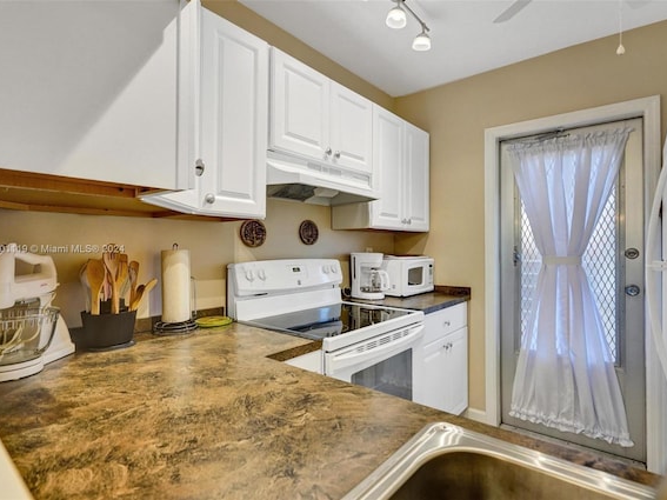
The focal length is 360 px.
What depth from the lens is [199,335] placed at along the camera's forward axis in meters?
1.49

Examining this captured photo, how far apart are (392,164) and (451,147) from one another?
2.00ft

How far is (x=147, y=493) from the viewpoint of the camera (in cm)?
54

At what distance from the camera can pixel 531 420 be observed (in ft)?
7.62

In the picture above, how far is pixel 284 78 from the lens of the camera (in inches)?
67.5

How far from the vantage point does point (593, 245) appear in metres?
2.16

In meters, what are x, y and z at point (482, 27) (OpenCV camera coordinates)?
(0.84, -1.25, 2.00)

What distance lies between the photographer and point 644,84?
196 cm

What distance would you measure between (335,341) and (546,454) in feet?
3.00

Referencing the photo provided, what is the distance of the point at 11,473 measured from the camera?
0.49 m

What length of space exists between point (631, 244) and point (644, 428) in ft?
3.48

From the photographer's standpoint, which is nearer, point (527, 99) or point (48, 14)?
point (48, 14)

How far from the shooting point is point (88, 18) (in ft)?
2.87

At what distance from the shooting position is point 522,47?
2204 mm

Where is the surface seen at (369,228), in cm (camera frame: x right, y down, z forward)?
(25, -14, 240)

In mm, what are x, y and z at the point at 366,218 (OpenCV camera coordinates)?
(211, -200, 2260)

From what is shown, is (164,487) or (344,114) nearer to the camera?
(164,487)

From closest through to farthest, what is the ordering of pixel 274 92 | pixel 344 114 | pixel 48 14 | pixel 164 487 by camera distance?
pixel 164 487
pixel 48 14
pixel 274 92
pixel 344 114

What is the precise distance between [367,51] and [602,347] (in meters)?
2.32

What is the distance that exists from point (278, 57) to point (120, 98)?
3.13 ft

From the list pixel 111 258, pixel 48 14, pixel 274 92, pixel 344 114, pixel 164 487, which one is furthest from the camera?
pixel 344 114

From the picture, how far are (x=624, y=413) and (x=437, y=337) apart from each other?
1.16 meters

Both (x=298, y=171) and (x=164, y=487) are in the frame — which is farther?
(x=298, y=171)
